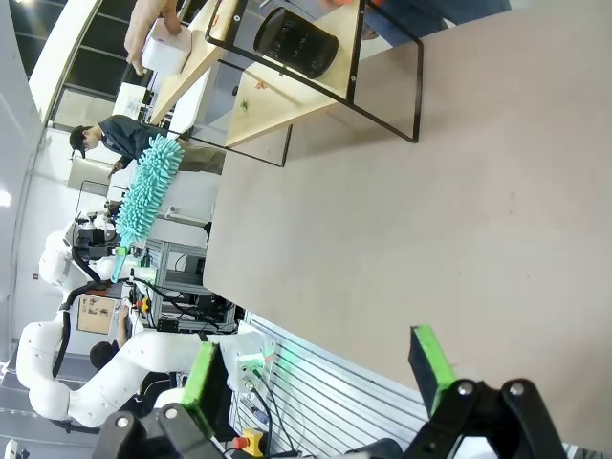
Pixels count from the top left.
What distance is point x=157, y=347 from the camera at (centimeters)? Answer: 80.6 cm
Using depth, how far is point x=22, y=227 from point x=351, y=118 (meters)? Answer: 5.879 m
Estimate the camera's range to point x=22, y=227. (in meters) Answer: 4.213 m
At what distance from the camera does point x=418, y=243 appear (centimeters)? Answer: 49.6 cm
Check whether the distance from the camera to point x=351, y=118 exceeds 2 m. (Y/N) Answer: N
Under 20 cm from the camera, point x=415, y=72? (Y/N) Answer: N
